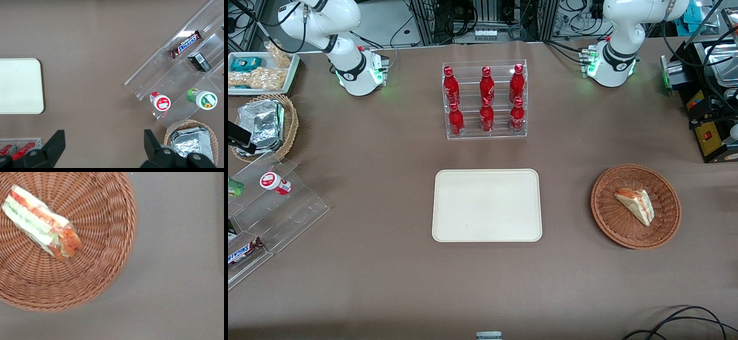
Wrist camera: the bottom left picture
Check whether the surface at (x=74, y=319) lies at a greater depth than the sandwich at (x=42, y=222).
yes
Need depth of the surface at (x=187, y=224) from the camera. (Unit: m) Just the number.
0.617
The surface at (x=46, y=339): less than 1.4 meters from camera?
yes
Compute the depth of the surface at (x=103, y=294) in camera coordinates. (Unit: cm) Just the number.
61.2
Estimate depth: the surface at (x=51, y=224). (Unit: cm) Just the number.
45.8
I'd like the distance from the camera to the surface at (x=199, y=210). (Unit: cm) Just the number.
61.6
